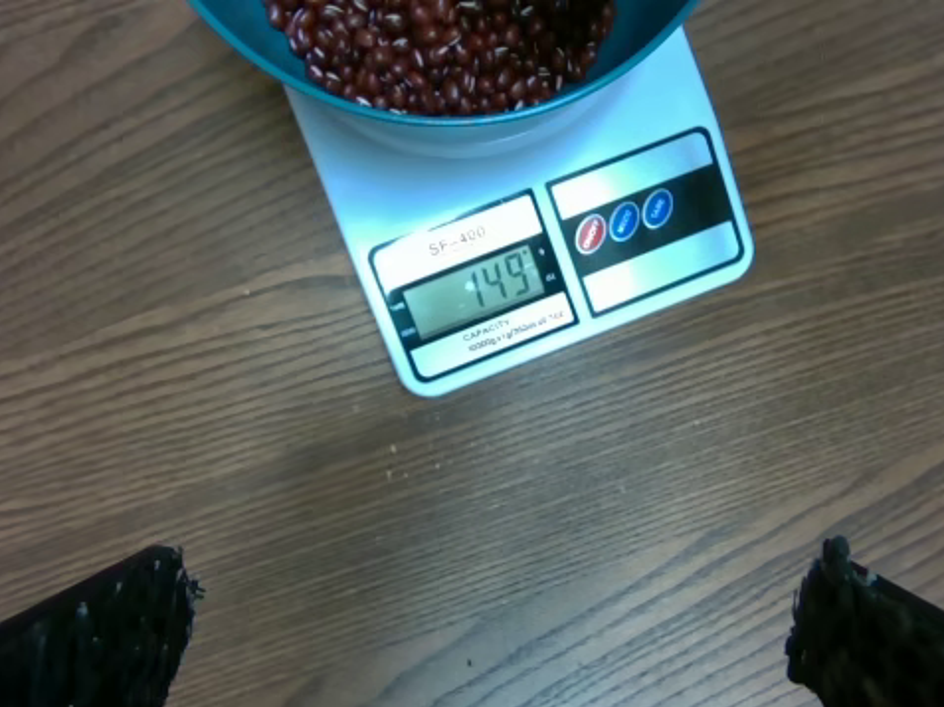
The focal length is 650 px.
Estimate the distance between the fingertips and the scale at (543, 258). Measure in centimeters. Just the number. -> 17.3
